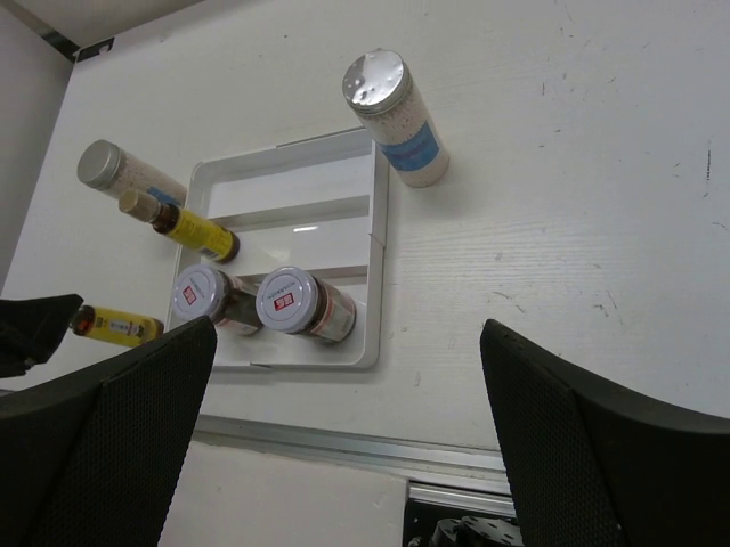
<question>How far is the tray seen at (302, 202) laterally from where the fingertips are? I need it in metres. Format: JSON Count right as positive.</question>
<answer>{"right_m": -0.073}</answer>
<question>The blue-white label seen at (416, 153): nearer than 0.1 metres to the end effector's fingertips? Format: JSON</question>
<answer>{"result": false}</answer>
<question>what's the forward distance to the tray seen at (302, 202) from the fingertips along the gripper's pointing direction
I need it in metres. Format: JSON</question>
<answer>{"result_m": 0.344}</answer>
